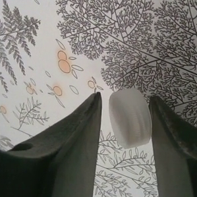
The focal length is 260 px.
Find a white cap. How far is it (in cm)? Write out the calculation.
Pixel: (130, 119)
Opposite edges: (124, 89), (136, 147)
Size in pixels = √((136 − 124)² + (147 − 89)²) = 59 px
Real size ≈ 3.3 cm
Depth = focal length × real size / size in pixels = 260 × 3.3 / 59 = 14.5 cm
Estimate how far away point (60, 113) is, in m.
0.202
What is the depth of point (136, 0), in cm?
13.4
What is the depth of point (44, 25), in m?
0.177
